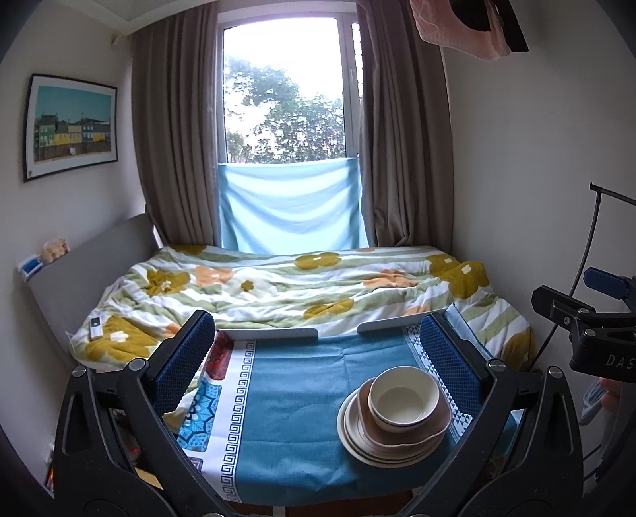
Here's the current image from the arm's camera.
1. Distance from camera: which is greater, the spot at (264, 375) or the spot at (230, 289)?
the spot at (230, 289)
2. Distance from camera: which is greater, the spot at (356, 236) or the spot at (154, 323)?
the spot at (356, 236)
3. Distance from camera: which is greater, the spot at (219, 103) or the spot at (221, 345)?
the spot at (219, 103)
